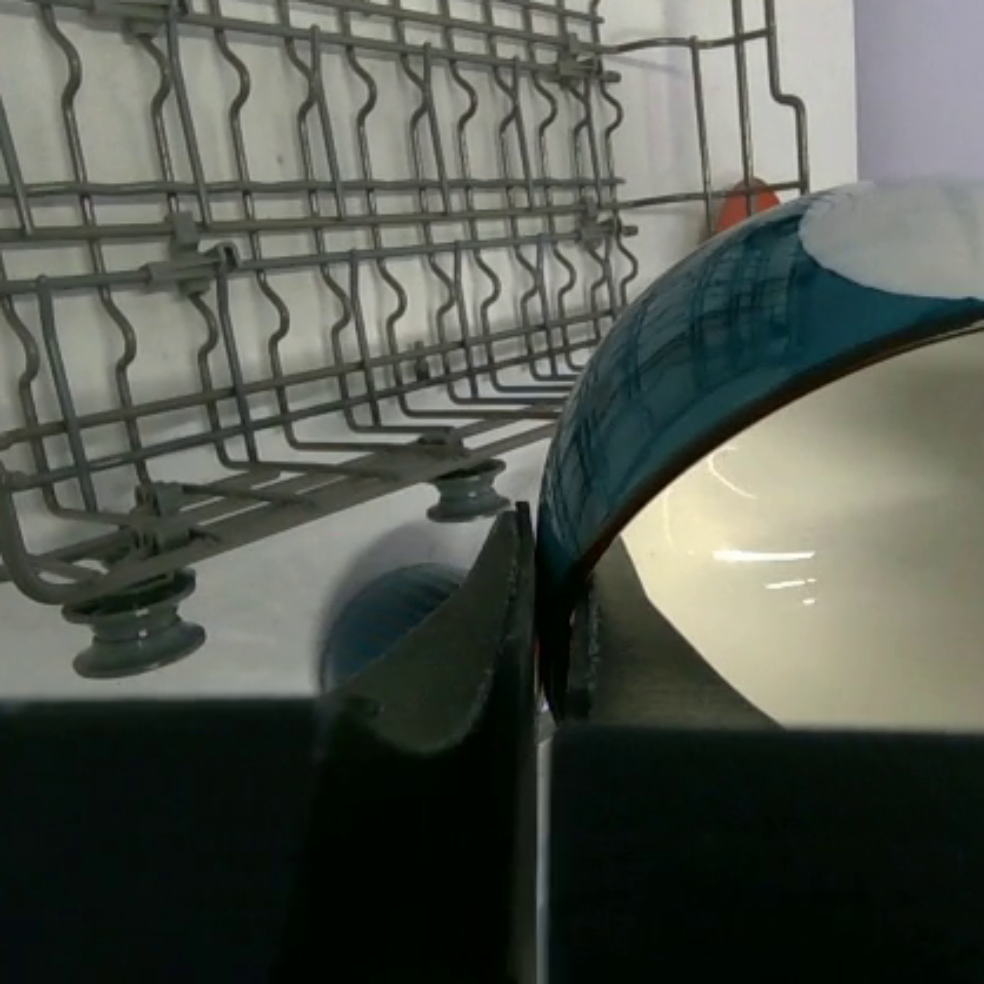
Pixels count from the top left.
In the approach direction, what's the distance between the fingertips and the blue mug near (926, 443)? I need it in mm. Tell me briefly.
23 mm from the fingertips.
Measure the sideways offset of the dish rack near (271, 224) from the jaws. I need it in mm. Tell me briefly.
120 mm left or so.
How far forward until the jaws are level with the dish rack near (271, 224)? I need it in mm. Tell me briefly.
About 189 mm, forward only.
Left or right of the claw is the blue mug near (926, 443)? Tell me briefly.
Right, that's it.
